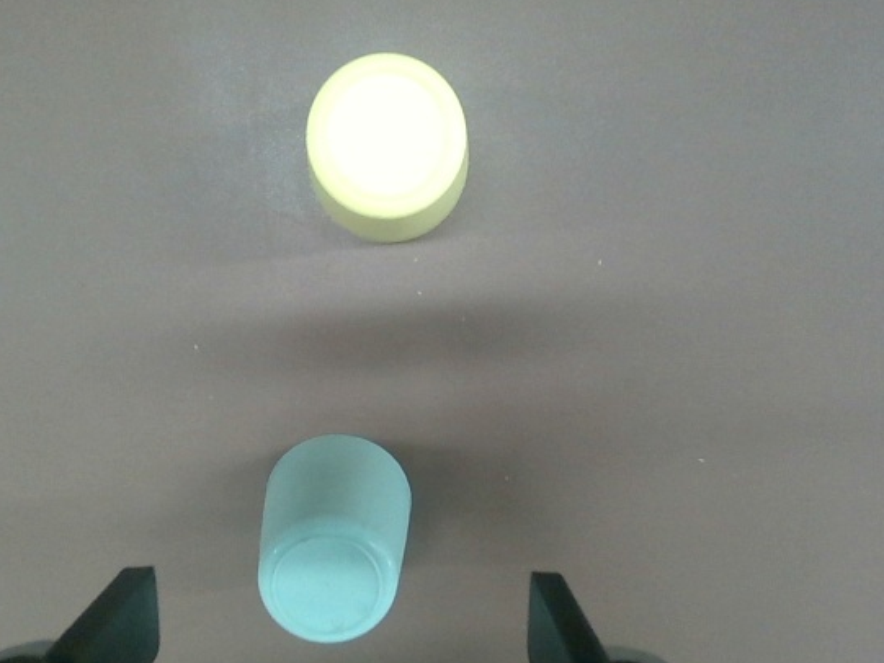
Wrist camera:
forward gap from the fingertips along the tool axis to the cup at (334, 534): 0.08m
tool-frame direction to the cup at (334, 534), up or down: down
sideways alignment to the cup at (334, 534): left by 0.01m
